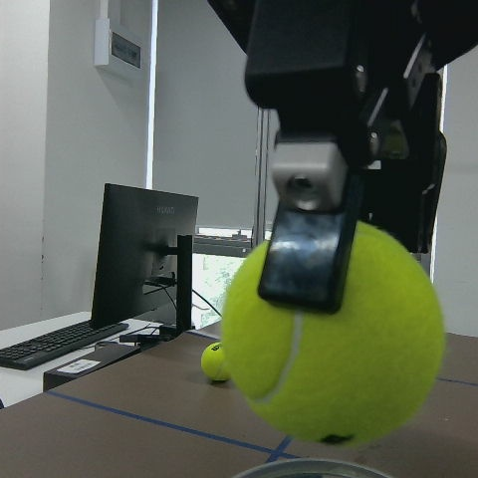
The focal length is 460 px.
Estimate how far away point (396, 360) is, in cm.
12.1
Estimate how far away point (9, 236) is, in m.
2.149
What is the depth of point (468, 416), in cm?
72.5
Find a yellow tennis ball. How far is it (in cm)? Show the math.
Pixel: (342, 377)
Edge pixels: (227, 361), (441, 315)
Size in pixels = sqrt((441 - 227)^2 + (361 - 315)^2) = 219 px
True size ≈ 6.2 cm
Depth = focal length * true size / size in pixels = 460 * 6.2 / 219 = 13.0 cm
